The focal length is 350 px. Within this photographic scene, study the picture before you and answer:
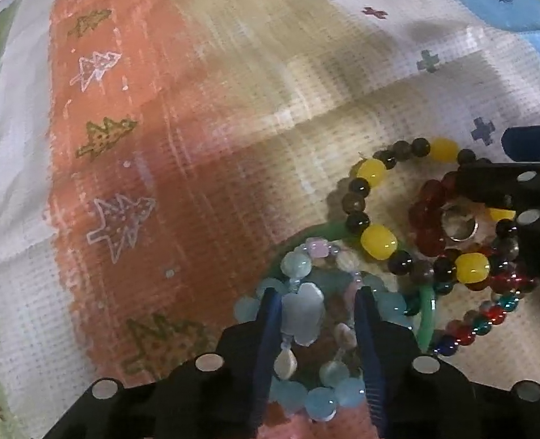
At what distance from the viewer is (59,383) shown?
13.4cm

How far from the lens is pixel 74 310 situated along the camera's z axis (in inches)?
5.82

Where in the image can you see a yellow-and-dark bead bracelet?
(378, 238)

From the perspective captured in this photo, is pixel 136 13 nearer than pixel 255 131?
No

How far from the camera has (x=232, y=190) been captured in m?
0.163

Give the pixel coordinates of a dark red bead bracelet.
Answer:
(429, 216)

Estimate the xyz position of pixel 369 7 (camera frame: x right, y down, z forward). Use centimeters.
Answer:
(6.5, -14.9, 20.3)

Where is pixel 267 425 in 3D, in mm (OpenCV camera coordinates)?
(-4, 83, 124)

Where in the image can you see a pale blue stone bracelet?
(304, 314)

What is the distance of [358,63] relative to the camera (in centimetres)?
18.2

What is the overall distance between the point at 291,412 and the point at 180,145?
13.7cm

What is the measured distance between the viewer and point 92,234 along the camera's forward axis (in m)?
0.163

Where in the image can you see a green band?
[425, 311]

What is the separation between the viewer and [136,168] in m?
0.174

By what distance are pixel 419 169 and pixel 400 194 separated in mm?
17

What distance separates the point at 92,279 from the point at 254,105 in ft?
0.403

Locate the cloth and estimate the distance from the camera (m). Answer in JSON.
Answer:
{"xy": [175, 113], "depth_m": 0.186}

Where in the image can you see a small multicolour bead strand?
(480,316)

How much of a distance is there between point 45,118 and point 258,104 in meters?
0.156

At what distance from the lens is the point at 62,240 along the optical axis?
163mm

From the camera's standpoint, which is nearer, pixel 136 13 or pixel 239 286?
pixel 239 286

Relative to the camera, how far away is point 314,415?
0.367 feet

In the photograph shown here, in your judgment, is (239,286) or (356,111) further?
(356,111)
